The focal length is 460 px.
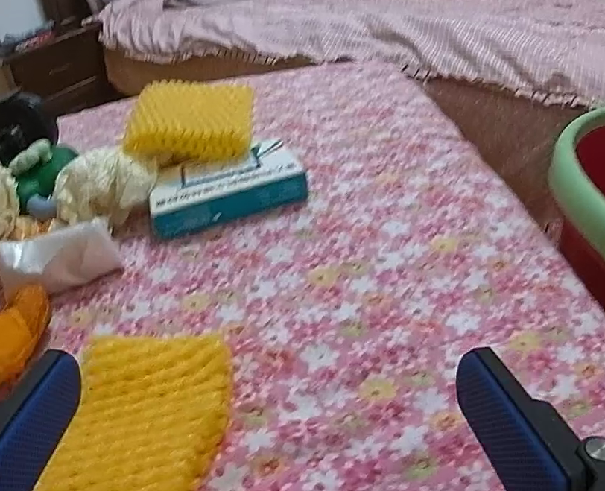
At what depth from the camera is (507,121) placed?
65.1cm

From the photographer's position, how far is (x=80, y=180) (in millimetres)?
240

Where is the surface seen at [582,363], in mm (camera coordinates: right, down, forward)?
(109, 47, 150)

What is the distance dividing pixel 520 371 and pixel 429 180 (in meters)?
0.136

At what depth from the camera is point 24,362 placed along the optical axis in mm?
176

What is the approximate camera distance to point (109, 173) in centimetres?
24.3

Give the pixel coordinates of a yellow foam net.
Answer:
(138,441)

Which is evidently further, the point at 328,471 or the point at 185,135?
the point at 185,135

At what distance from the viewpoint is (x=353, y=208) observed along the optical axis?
251 mm

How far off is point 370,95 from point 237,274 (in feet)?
0.760

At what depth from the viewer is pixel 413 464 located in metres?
0.133

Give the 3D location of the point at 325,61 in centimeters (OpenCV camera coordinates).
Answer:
(5.2, -37.3, 87.9)

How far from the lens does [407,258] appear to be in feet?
0.701

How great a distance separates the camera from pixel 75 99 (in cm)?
168.5

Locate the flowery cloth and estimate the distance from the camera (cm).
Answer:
(340, 300), 19.9 cm

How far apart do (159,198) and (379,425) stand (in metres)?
0.171

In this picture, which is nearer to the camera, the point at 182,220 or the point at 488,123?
the point at 182,220

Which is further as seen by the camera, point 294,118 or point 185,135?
point 294,118

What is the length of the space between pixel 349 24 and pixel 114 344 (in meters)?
0.922
